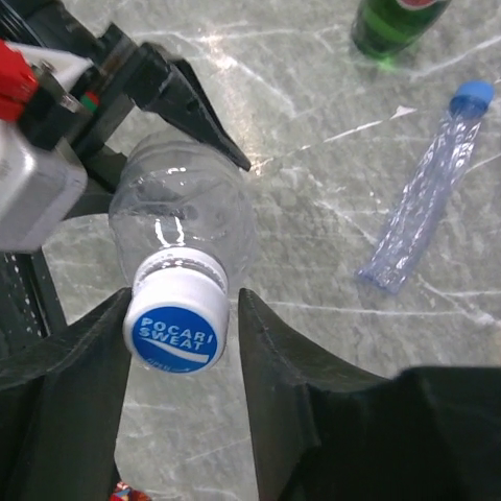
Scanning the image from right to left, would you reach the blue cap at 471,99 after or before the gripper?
before
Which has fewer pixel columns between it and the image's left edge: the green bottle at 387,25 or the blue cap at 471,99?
the green bottle
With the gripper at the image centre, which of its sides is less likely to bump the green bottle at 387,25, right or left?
left
